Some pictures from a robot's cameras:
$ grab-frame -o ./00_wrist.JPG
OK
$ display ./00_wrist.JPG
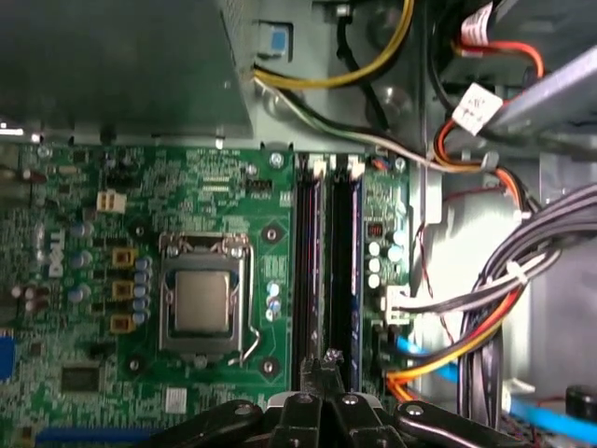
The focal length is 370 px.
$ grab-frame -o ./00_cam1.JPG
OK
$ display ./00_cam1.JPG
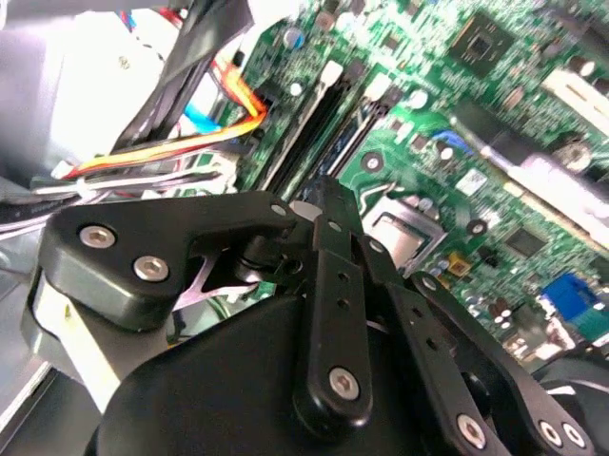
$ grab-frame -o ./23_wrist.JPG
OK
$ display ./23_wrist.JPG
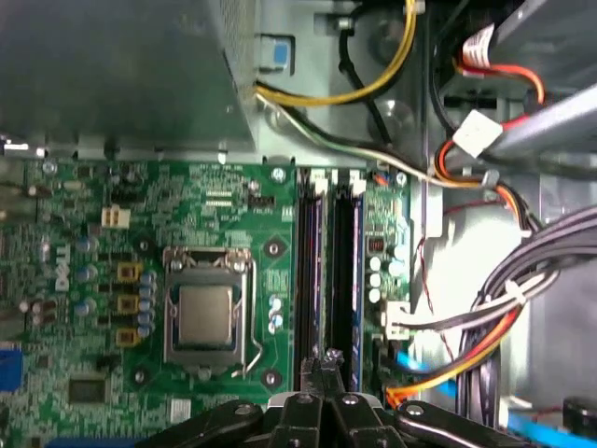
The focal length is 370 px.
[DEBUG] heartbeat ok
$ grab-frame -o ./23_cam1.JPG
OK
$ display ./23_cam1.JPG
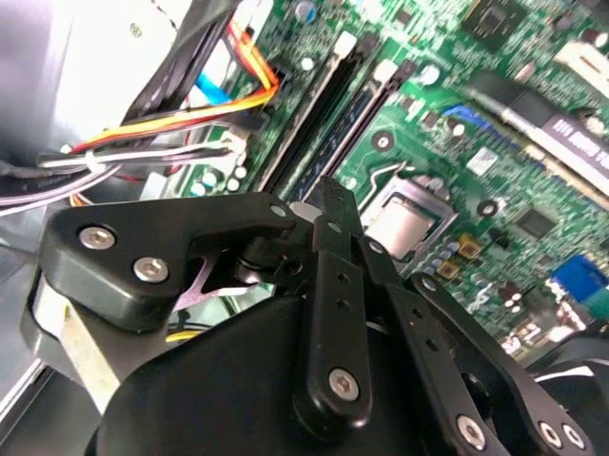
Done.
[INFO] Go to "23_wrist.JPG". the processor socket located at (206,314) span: 6.7 cm
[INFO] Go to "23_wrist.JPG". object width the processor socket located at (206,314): 4.6 cm
